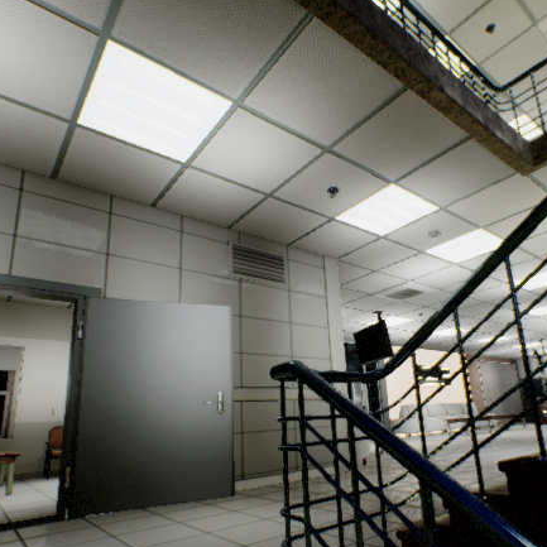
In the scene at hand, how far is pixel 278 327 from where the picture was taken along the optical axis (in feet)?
18.3

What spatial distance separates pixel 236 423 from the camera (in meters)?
4.76

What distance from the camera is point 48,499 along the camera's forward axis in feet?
15.7

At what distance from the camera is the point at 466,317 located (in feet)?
35.6

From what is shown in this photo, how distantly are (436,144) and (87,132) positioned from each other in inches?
127

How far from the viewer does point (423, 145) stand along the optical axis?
403 cm

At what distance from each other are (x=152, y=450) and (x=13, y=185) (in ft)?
9.55

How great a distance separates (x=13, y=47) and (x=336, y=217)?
353cm

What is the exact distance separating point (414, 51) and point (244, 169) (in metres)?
1.92

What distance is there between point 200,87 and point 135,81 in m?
0.47

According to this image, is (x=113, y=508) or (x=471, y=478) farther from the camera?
(x=471, y=478)

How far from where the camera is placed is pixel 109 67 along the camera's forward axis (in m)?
3.23

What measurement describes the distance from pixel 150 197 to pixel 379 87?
109 inches

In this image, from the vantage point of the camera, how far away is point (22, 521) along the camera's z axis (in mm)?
3502

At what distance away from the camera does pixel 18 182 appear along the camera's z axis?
4.33 metres

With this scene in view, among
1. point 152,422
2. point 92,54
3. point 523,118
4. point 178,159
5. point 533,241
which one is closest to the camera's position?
point 92,54

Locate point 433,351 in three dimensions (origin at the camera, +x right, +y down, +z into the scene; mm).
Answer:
(6735, 3300, 16094)

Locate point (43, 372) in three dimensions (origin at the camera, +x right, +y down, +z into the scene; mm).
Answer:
(-4492, 1992, 8225)

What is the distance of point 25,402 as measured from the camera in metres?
7.89

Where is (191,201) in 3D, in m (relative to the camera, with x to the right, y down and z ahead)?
(-0.93, -0.81, 4.95)

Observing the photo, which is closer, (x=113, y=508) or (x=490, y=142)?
(x=113, y=508)

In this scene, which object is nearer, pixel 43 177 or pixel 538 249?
pixel 43 177

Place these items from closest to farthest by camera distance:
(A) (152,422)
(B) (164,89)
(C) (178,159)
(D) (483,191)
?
(B) (164,89), (A) (152,422), (C) (178,159), (D) (483,191)
